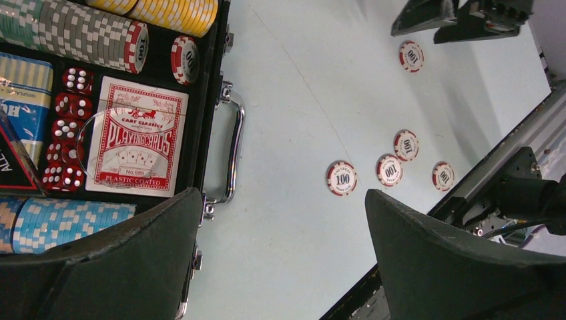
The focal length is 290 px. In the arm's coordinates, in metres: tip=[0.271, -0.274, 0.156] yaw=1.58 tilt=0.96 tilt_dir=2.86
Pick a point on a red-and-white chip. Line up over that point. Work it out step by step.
Red-and-white chip: pixel (340, 177)
Going straight down, the gripper lands at: (226, 181)
Error right in the image: about 0.135 m
Error up in the image: about 0.003 m
Image right, in the arm's axes = (cos(yaw), sin(yaw)) = (cos(1.58), sin(1.58)) = (-0.009, 1.000)
Image up, in the arm's axes = (-sin(yaw), cos(yaw)) = (-1.000, -0.009)
Move = error right * image right + error up * image up = 0.135 * (-0.009, 1.000) + 0.003 * (-1.000, -0.009) = (-0.004, 0.135) m
New position = tip + move = (0.271, -0.274) + (-0.004, 0.135) = (0.267, -0.139) m
Distance to move = sqrt((-0.004)^2 + 0.135^2) = 0.135 m
Lined up to begin with (within 0.02 m)? 0.135 >= 0.02, so no
